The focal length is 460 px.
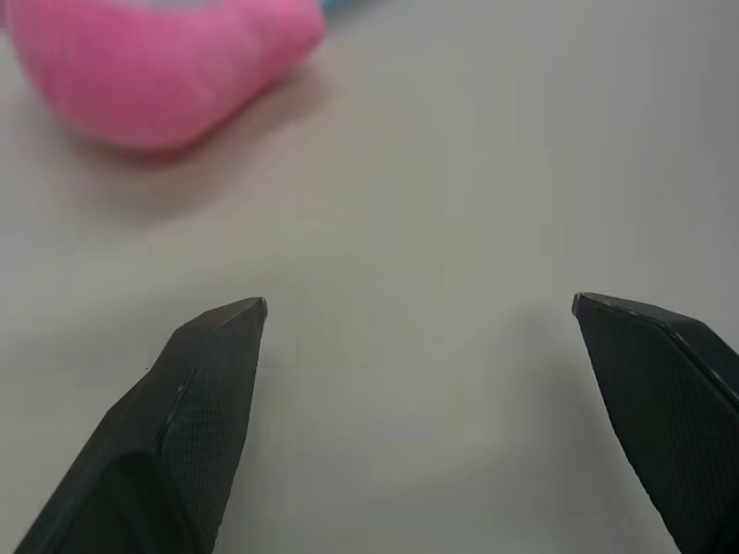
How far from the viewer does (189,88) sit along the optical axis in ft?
0.44

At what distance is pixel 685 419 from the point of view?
2.60 inches

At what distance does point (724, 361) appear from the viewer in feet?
0.21

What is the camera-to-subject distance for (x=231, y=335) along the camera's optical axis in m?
0.08

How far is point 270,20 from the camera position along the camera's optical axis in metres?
0.14

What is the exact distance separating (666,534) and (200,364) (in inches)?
3.50

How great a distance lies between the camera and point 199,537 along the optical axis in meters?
0.07

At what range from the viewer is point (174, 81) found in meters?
0.13

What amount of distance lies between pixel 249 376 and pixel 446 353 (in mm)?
47

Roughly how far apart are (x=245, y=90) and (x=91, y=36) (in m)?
0.04

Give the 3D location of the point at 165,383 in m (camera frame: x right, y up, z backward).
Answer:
(-0.029, -0.015, -0.064)

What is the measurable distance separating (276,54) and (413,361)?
11.2 centimetres

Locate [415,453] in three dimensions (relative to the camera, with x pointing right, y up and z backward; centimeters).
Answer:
(1.0, -3.8, -9.8)

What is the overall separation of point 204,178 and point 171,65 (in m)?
0.04

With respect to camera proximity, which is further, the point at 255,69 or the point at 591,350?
the point at 255,69

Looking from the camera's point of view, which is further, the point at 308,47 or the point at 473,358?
the point at 308,47

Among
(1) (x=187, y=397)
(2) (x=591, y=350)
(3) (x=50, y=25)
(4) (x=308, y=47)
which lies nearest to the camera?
(1) (x=187, y=397)

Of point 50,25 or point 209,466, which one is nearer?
point 209,466

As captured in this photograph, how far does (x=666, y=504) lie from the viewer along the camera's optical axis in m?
0.07

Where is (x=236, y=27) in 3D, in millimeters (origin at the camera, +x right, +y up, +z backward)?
(-41, 78, -140)

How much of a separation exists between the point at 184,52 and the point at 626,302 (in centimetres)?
13.3

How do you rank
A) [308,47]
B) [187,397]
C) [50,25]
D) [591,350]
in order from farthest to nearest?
[308,47], [50,25], [591,350], [187,397]

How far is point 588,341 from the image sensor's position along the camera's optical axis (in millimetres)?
94
